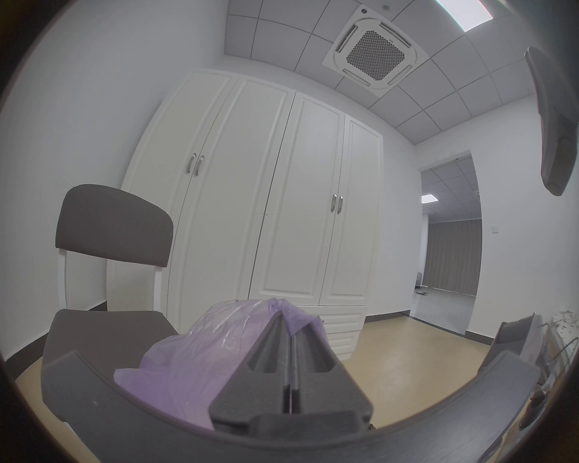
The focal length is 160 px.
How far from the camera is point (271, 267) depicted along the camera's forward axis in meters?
0.77

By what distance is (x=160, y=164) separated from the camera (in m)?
0.61

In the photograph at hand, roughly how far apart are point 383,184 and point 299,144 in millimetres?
667

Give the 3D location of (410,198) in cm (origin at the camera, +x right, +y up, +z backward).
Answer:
(179.2, 50.4, -193.1)

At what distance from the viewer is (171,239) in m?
0.47

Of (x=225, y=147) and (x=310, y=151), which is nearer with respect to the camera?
(x=225, y=147)

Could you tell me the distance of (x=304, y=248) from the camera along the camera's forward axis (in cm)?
82.4

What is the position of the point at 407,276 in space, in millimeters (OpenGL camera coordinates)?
(1693, -633, -1863)

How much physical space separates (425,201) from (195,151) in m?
5.78

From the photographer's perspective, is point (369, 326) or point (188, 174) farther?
point (369, 326)

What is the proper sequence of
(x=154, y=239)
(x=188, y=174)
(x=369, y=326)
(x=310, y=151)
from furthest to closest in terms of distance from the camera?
(x=369, y=326), (x=310, y=151), (x=188, y=174), (x=154, y=239)

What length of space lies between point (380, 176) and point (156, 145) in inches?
56.76

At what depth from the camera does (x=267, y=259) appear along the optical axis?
76.3 centimetres

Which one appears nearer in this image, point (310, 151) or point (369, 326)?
point (310, 151)

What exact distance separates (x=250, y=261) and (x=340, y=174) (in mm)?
729

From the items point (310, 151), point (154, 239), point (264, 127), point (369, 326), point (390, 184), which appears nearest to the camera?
point (154, 239)

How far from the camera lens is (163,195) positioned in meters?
0.62

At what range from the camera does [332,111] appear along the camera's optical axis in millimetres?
922

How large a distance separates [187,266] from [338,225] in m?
0.83

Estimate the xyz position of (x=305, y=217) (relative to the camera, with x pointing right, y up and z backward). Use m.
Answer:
(0.087, 0.078, -0.831)

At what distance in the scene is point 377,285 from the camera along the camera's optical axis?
167.2 cm

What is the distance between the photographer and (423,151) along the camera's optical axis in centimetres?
195.6

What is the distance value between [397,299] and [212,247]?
2334 mm
